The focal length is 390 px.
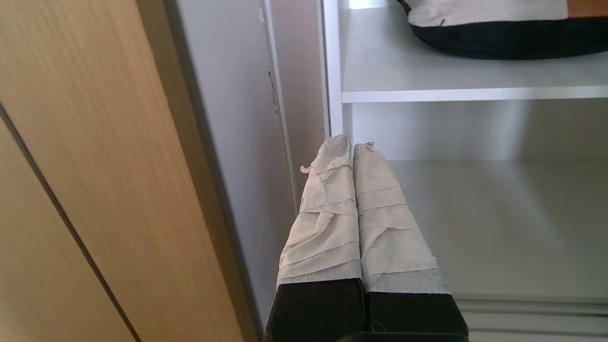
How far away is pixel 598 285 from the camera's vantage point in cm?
77.2

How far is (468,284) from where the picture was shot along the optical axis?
802mm

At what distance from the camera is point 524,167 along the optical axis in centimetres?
102.4

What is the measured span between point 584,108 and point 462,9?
607 millimetres

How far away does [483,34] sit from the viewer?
566 mm

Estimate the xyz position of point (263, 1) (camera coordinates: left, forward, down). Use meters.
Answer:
(0.042, 0.398, -0.176)

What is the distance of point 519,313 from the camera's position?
74.8 centimetres

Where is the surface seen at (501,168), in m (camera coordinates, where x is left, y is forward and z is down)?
(-0.532, 1.029, -0.007)

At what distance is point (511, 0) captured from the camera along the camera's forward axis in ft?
1.764

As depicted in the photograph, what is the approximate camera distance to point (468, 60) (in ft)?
1.984

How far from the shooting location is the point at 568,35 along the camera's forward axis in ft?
1.817

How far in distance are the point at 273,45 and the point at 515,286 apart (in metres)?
0.704
